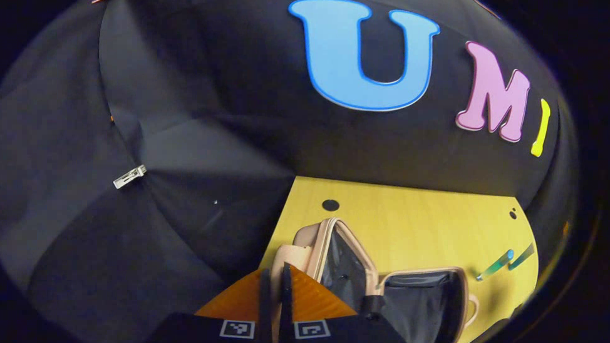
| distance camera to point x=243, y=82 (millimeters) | 429 |
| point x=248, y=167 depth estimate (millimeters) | 617 |
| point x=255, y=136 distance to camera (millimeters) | 560 |
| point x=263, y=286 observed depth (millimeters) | 98 |
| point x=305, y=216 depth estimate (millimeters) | 566 |
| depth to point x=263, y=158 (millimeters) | 620 |
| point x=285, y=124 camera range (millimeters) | 519 |
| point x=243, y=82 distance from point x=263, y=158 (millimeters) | 276 |
